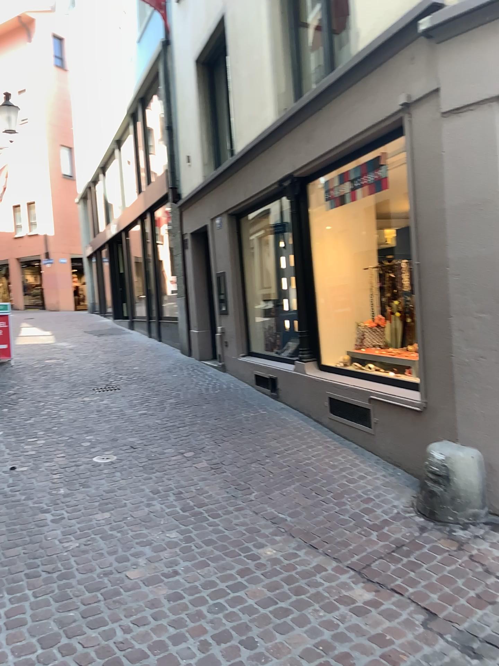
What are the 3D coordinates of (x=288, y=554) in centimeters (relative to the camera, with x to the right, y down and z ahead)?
(22, 132, 327)

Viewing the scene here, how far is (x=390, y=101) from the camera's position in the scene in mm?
4098

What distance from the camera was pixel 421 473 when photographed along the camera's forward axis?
3.97m

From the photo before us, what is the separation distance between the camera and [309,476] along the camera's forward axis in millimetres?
4418

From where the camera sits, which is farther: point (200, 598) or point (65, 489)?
point (65, 489)

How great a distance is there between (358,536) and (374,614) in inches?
30.4

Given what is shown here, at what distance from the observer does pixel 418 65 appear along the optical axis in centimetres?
378

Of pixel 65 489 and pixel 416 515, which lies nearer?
pixel 416 515

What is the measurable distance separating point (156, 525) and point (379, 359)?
2376 mm

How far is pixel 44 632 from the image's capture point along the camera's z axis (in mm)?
2568

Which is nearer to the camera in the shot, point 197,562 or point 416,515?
point 197,562

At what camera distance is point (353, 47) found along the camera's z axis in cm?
452

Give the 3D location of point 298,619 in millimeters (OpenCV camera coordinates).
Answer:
(232, 1380, 2654)

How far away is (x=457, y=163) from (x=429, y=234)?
50 centimetres

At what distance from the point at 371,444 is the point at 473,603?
212 centimetres

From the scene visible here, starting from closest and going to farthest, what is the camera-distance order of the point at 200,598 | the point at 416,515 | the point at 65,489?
the point at 200,598, the point at 416,515, the point at 65,489

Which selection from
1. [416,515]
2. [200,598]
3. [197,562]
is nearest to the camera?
[200,598]

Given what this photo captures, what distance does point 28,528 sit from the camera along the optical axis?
362 cm

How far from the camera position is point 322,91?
482cm

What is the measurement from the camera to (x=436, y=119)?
3.63 meters

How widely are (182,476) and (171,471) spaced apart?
0.50ft

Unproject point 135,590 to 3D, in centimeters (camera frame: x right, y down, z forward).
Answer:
(-60, 136, 290)

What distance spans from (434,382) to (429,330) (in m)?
0.37
